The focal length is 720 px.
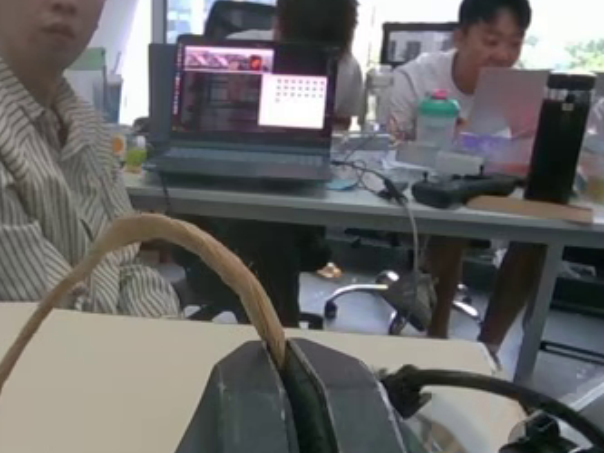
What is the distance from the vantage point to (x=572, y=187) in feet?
4.063

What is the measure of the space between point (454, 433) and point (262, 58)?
3.781 feet

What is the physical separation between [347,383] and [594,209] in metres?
1.248

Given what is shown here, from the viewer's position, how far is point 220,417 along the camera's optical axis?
71 mm

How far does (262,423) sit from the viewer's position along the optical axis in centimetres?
7.1

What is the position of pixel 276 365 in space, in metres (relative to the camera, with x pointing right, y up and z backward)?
(-0.003, -0.017, -0.089)

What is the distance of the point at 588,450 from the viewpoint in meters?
0.279

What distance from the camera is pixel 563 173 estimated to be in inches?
48.36

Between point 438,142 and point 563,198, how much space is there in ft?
0.921

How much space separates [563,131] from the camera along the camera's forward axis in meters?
1.217

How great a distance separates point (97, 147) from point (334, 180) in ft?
1.432

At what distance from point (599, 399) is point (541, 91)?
1.131 metres

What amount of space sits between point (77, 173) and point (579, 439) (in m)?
0.842

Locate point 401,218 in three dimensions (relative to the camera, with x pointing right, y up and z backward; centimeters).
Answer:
(15.7, 1.1, -120.6)

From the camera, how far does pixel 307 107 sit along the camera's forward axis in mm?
1364

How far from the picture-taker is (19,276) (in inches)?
34.12

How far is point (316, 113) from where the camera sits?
4.483 ft

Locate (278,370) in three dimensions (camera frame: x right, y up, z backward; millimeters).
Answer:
(-3, -18, -89)
